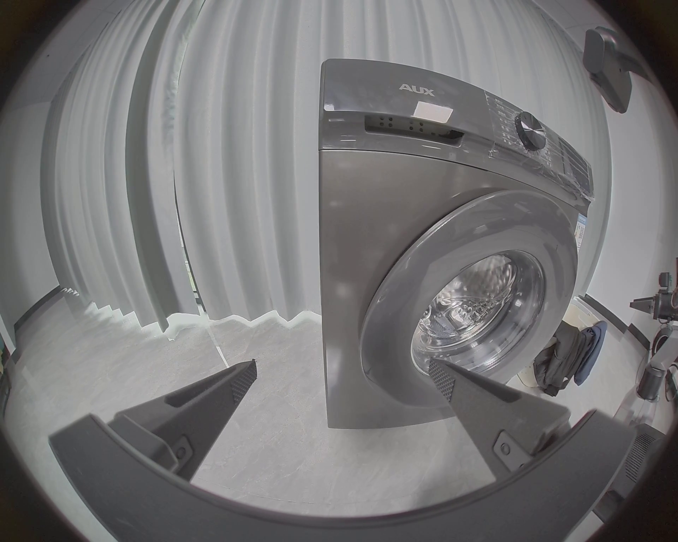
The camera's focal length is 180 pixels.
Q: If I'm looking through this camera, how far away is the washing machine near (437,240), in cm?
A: 20.0 cm
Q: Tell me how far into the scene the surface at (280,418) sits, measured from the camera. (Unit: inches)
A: 19.6 in
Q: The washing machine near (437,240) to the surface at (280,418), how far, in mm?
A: 689 mm
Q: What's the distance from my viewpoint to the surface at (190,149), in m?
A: 0.581 m
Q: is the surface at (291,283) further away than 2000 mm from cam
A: no
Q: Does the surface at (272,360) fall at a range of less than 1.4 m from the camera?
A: yes
